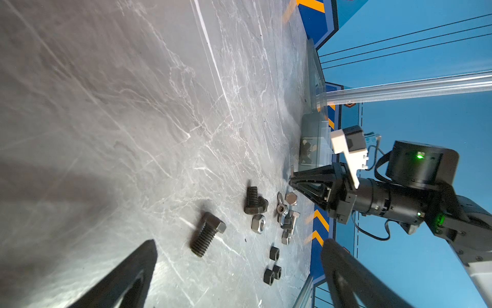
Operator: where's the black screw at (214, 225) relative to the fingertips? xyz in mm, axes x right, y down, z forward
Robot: [-23, 13, 63]
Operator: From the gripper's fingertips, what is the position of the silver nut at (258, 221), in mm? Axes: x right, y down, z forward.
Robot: [28, 46, 157]
